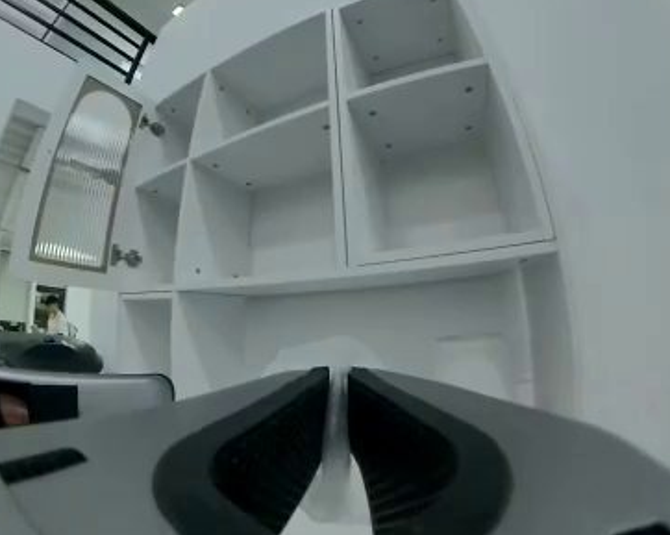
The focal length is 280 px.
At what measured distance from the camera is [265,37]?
58.6cm

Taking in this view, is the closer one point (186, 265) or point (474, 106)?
point (474, 106)

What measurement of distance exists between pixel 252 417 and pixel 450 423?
0.053 m

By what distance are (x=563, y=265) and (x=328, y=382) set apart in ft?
1.151

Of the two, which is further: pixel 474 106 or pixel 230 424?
pixel 474 106

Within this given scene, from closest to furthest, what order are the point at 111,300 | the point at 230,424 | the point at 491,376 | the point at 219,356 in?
the point at 230,424 → the point at 491,376 → the point at 219,356 → the point at 111,300

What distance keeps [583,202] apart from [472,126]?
295mm

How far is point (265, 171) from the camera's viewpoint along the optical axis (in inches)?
27.79

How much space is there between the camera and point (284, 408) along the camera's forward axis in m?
0.081

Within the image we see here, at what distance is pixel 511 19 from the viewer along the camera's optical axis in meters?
0.545

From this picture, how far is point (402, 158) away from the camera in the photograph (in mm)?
647

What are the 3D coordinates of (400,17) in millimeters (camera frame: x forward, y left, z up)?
(520, -162, 607)

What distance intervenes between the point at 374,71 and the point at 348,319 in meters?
0.703

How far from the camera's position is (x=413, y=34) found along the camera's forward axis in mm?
568

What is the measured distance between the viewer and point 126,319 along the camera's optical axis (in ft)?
2.226

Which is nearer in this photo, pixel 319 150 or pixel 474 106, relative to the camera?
pixel 474 106

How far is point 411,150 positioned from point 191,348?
69.5 cm

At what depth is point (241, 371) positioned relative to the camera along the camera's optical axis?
724 mm

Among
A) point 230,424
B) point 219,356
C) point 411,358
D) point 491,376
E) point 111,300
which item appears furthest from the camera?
point 111,300

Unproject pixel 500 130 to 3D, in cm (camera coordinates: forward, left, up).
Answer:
(40.4, -28.7, 23.1)

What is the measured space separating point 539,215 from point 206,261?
67.8 centimetres

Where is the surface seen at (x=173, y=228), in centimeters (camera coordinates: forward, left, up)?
(85.8, 54.5, 12.3)

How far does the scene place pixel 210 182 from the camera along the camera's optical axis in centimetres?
67.9
